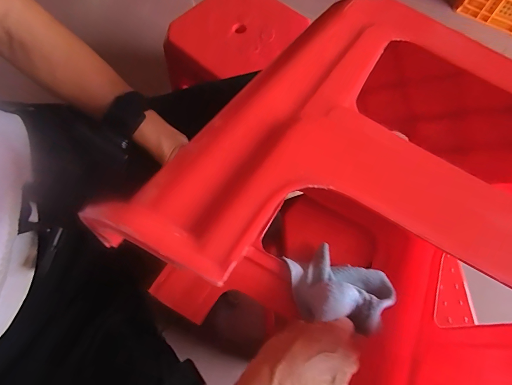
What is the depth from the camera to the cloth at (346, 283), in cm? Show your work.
Edges: (282, 258), (383, 310)
Actual size parallel to the image plane ≈ 13.5 cm
Size in pixels = √((383 − 282)² + (310 − 258)²) = 114 px
Focal length ≈ 310 px
Distance from the camera = focal length × actual size ÷ size in pixels = 310 × 13.5 ÷ 114 = 36.7 cm
